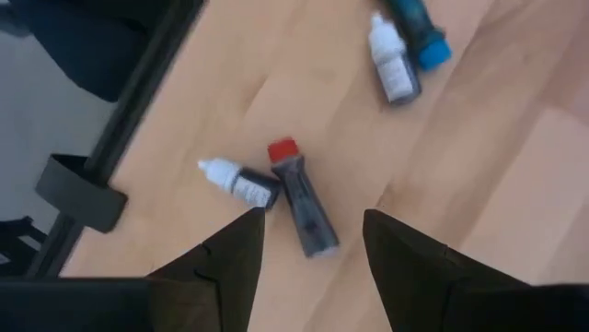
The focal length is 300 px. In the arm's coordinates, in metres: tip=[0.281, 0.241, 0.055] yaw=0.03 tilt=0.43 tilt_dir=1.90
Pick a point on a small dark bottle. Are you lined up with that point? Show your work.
Small dark bottle: pixel (317, 236)
Where the gripper would land: (324, 207)
Offset right in the image ≈ -0.003 m
Offset up in the image ≈ -0.015 m
Image right, in the arm's axes = (cos(yaw), sin(yaw)) = (cos(0.03), sin(0.03)) = (1.000, 0.030)
Image up, in the arm's axes = (-sin(yaw), cos(yaw)) = (-0.030, 1.000)
Move = offset right × image right + offset up × image up = -0.003 × (1.000, 0.030) + (-0.015) × (-0.030, 1.000) = (-0.003, -0.015) m
Target = tip + move = (0.281, 0.241) + (-0.003, -0.015) = (0.278, 0.226) m
Distance to move = √((-0.003)² + (-0.015)²) = 0.015 m
Lined up (within 0.02 m)? 0.015 < 0.02, so yes
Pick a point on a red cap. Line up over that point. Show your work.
Red cap: pixel (282, 148)
Where the gripper would land: (324, 207)
Offset right in the image ≈ -0.022 m
Offset up in the image ≈ 0.031 m
Image right, in the arm's axes = (cos(yaw), sin(yaw)) = (cos(0.03), sin(0.03)) = (1.000, 0.030)
Image up, in the arm's axes = (-sin(yaw), cos(yaw)) = (-0.030, 1.000)
Move = offset right × image right + offset up × image up = -0.022 × (1.000, 0.030) + 0.031 × (-0.030, 1.000) = (-0.023, 0.030) m
Target = tip + move = (0.281, 0.241) + (-0.023, 0.030) = (0.258, 0.271) m
Distance to move = √((-0.023)² + 0.030²) = 0.038 m
Lined up before the move (within 0.02 m)? 0.038 ≥ 0.02, so no
